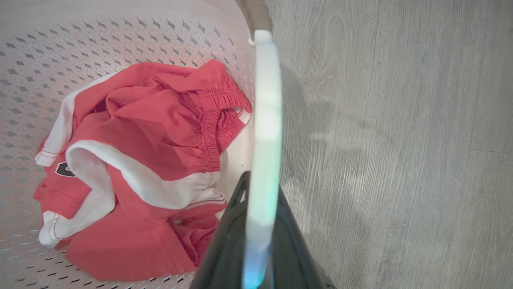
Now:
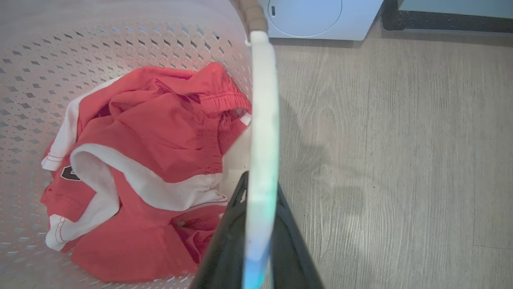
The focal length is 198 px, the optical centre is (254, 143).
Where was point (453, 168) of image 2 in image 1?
[459, 75]
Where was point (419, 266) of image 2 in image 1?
[415, 166]
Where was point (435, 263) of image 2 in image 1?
[431, 163]
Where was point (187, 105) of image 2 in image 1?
moved
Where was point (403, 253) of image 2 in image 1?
[401, 154]
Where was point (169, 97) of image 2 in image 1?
moved
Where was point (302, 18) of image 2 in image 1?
out of view
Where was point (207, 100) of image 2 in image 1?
moved
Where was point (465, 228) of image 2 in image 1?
[463, 132]
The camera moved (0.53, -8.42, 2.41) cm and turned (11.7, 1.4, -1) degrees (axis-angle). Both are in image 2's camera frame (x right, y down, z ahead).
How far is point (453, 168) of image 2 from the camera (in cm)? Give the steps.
Match in image 1: (459, 75)
Lens distortion: too large to triangulate
Depth by eye ≈ 31.9 cm
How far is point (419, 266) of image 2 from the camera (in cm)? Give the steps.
Match in image 1: (415, 166)
Lens distortion: too large to triangulate
Depth by eye ≈ 30.0 cm
